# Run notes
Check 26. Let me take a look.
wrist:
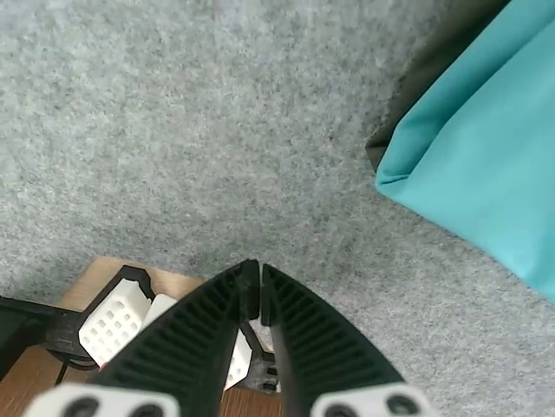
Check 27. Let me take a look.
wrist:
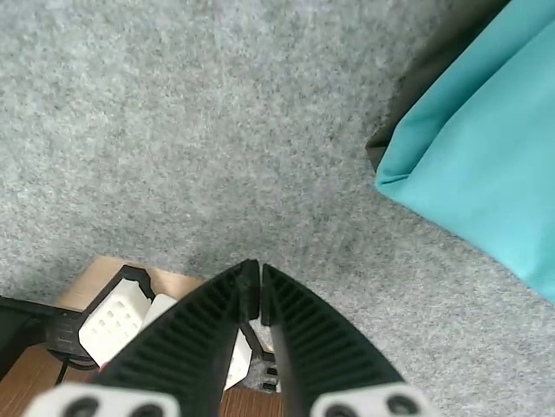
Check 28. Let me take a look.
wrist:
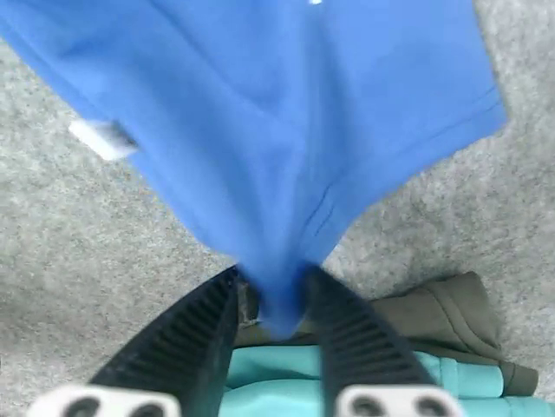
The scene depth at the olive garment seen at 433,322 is 20 cm.
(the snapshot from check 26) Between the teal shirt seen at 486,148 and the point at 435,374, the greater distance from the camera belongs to the point at 435,374.
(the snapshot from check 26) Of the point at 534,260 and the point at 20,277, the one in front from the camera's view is the point at 534,260.
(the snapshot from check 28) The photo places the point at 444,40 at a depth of 16 cm.
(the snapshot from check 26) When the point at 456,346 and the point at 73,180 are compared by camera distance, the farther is the point at 456,346.
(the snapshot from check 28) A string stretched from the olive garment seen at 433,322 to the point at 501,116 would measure 11 cm.
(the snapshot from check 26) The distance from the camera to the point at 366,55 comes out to 17 cm.
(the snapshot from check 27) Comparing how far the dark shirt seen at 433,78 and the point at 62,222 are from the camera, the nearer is the dark shirt seen at 433,78.
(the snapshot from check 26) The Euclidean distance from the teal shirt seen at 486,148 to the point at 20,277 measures 27 cm.
